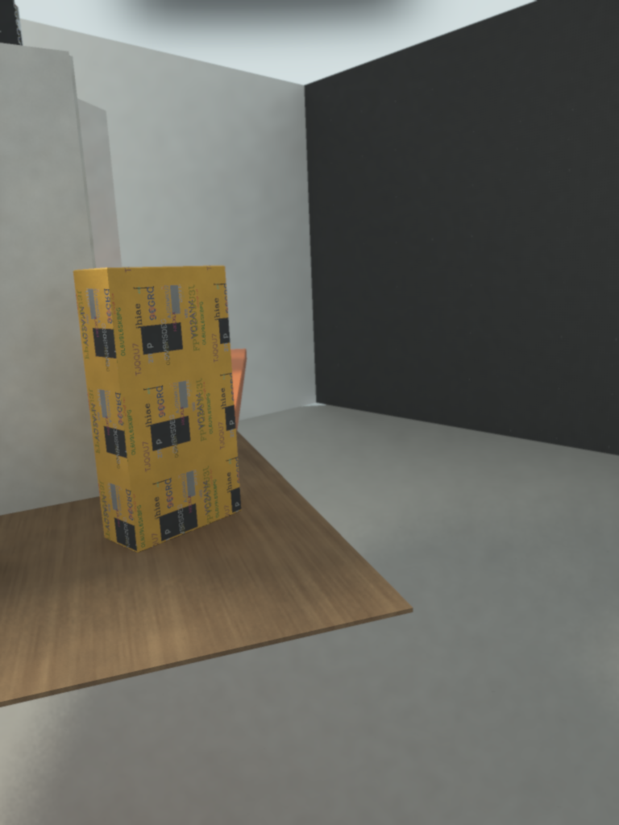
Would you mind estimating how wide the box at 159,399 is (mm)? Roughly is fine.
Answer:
97
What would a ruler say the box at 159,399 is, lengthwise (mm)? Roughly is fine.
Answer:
176
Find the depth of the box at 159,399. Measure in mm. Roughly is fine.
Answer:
392
